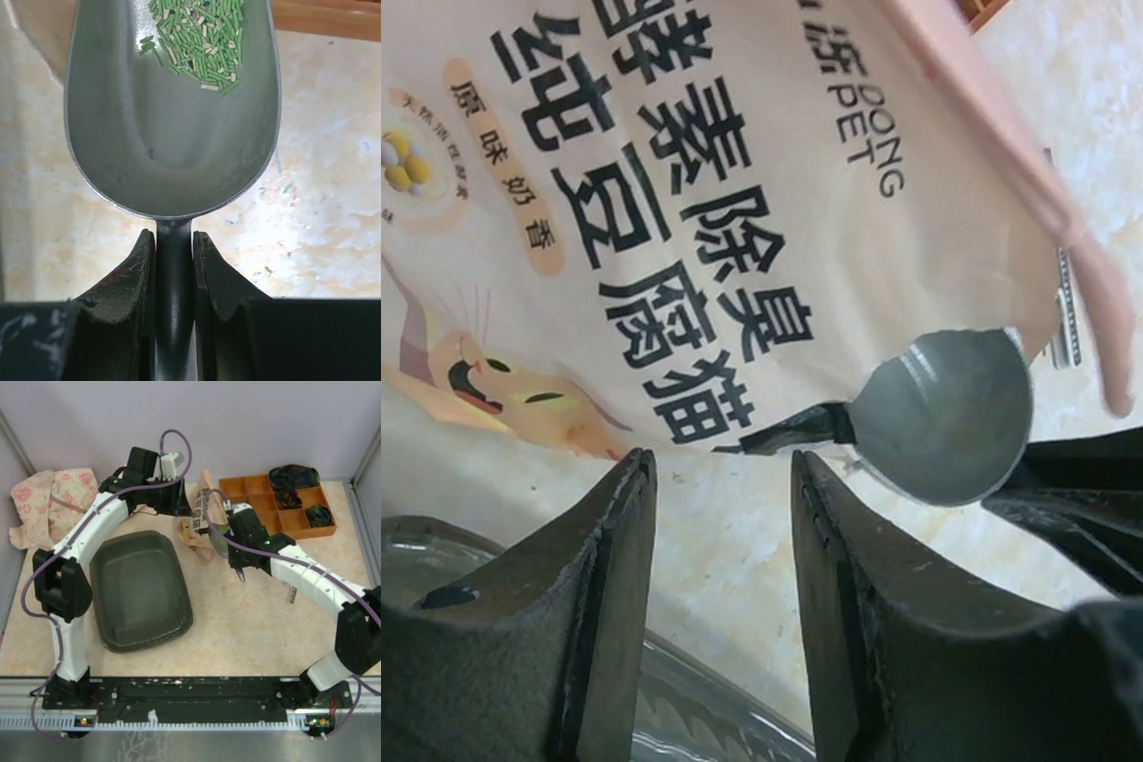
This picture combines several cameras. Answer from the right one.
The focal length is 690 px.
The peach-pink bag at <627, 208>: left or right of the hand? left
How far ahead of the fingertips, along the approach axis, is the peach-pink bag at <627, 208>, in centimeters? 5.5
